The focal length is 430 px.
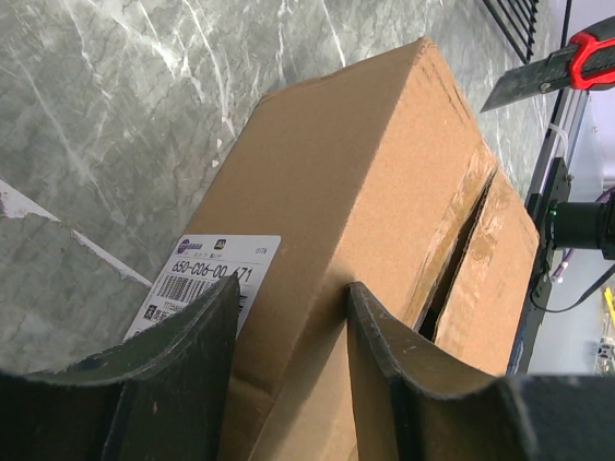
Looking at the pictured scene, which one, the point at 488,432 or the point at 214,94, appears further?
the point at 214,94

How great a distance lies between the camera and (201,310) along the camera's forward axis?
110mm

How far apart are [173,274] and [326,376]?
0.302 ft

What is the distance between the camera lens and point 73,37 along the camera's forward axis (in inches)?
6.89

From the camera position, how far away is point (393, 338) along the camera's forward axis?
0.303 feet

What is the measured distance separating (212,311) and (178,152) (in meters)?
0.119

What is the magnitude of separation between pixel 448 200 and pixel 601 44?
0.102m

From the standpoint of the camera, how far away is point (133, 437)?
0.065m

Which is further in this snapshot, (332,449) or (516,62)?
(516,62)

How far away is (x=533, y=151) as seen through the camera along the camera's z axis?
556 mm

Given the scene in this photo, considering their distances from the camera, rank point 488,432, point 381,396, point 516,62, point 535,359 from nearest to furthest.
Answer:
point 488,432 < point 381,396 < point 516,62 < point 535,359

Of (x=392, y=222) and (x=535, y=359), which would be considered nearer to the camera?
(x=392, y=222)

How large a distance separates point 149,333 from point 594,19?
0.775 m

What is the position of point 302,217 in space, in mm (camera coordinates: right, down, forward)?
(-2, -5, 158)

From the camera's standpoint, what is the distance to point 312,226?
151 mm

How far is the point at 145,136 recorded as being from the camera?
0.647ft

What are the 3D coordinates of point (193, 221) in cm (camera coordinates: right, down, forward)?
(-5.6, -0.5, 21.1)

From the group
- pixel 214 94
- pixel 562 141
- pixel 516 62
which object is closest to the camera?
pixel 214 94

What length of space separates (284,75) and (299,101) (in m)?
0.056

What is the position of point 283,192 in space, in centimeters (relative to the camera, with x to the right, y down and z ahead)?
(-1.0, -1.5, 17.4)

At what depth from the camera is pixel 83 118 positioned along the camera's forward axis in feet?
0.586

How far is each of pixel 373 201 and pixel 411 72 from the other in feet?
0.177

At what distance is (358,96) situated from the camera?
17.6 centimetres
